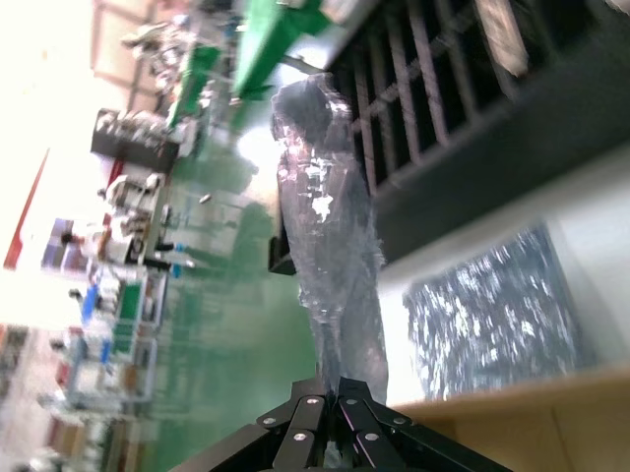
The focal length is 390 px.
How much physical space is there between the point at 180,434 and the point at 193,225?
118.66 inches

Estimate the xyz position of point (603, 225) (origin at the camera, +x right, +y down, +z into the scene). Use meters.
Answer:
(0.280, -0.008, 0.367)

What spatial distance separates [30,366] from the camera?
624.6 cm

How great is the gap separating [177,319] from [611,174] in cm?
592.7

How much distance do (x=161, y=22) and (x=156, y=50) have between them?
0.404 metres

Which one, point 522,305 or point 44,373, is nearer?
point 522,305

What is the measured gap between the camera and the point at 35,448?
19.528 ft

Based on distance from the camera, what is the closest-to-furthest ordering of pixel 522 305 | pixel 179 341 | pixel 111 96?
pixel 522 305, pixel 179 341, pixel 111 96

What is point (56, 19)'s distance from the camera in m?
6.189

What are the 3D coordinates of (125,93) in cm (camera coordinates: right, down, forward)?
(-363.3, -273.0, 744.8)

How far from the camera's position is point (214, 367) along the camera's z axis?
387.3 centimetres

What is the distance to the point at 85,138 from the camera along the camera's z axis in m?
7.346

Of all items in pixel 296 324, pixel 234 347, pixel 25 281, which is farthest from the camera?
pixel 25 281

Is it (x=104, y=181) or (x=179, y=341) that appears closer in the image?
(x=179, y=341)

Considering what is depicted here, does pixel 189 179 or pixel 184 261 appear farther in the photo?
pixel 189 179

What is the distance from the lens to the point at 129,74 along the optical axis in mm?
7253

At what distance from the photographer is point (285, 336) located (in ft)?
8.903

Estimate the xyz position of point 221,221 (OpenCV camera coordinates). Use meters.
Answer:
(-1.121, -0.155, 4.800)

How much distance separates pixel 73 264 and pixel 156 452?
376.7 centimetres

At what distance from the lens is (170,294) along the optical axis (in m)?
6.544

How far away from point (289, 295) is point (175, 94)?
4.279 meters

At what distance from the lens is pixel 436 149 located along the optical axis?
367 millimetres

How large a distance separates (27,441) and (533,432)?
7.853 m
